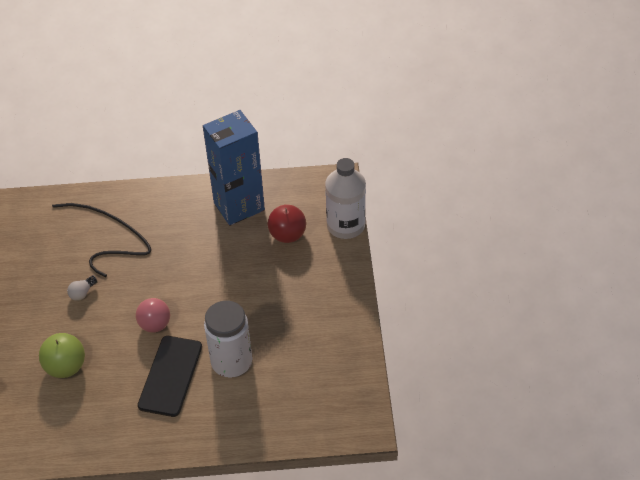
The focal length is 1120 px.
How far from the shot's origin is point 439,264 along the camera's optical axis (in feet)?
9.167

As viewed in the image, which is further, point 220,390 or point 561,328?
point 561,328

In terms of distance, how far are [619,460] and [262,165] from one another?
3.941 ft

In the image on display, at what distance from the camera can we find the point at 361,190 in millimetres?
1905

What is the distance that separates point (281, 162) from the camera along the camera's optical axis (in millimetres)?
3024

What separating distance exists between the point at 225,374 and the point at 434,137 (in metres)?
1.445

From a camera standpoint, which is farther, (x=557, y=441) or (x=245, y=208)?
(x=557, y=441)

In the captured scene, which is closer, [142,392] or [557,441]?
[142,392]

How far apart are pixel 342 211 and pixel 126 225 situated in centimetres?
39.3

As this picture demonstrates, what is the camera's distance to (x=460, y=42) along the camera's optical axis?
331.2cm

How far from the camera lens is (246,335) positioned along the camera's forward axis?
1745 millimetres

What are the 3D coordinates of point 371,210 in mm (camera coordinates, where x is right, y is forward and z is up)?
(133, 2910, 76)

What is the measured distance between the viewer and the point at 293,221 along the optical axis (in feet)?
6.349

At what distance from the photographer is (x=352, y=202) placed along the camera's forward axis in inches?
75.14

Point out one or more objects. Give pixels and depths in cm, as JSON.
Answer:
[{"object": "bottle", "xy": [345, 200], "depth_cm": 190.2}]

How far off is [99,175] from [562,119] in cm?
127.5

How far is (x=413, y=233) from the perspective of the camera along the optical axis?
9.379 feet

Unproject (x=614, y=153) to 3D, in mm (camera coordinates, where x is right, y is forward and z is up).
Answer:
(792, 3018, 233)
